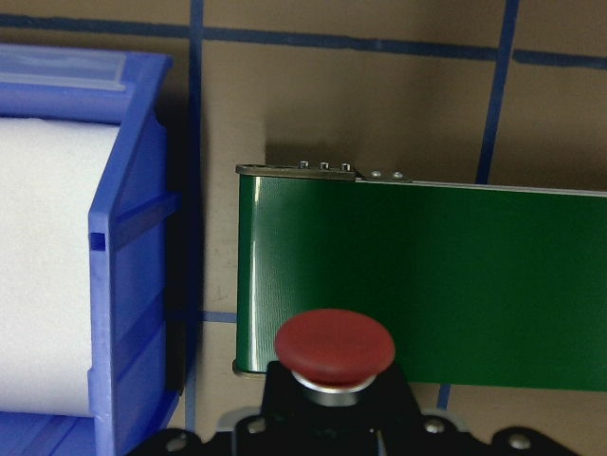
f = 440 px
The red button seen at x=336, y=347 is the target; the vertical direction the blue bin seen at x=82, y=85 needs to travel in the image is down.
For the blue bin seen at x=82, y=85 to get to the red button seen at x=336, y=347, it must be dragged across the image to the right.
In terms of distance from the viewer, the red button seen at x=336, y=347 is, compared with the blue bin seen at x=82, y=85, closer.
